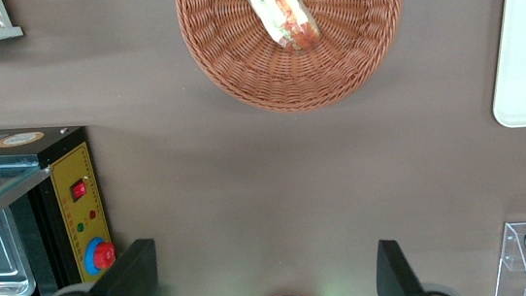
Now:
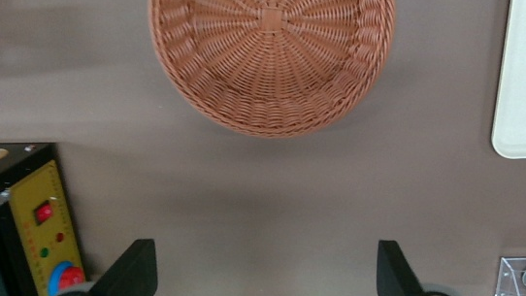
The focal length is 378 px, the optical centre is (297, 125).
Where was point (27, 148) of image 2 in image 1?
[62, 131]
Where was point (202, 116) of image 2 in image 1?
[223, 96]
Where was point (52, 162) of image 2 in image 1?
[84, 144]
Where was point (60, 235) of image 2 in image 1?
[93, 212]
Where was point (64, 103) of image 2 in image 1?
[94, 88]
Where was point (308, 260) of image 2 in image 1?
[324, 231]
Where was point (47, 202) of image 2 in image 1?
[81, 180]
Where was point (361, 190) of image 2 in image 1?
[373, 162]
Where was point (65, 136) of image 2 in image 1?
[95, 119]
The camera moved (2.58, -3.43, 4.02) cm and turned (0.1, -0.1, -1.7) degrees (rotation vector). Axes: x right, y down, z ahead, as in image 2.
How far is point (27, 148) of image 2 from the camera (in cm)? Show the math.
Match in image 1: (62, 131)
Lens distortion: small
Corrected for the turn = (62, 131) rotated by (-0.1, 0.1, 1.7) degrees = (63, 125)
Parallax in x = 63 − 27 = 36 px
Pixels from centre = 63 − 297 = -234 px
Depth = (focal length × move right − pixels from centre × move ahead) / parallax = (378 × 2.58 − (-234) × 4.02) / 36 = (975.24 − (-940.68)) / 36 = 1915.92 / 36 = 53.2 cm
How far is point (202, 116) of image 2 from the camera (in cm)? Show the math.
Match in image 1: (223, 96)
Lens distortion: small
Corrected for the turn = (223, 96) rotated by (-0.1, 0.1, 1.7) degrees = (225, 95)
Parallax in x = 225 − 202 = 23 px
Pixels from centre = 225 − 297 = -72 px
Depth = (focal length × move right − pixels from centre × move ahead) / parallax = (378 × 2.58 − (-72) × 4.02) / 23 = (975.24 − (-289.44)) / 23 = 1264.68 / 23 = 55.0 cm
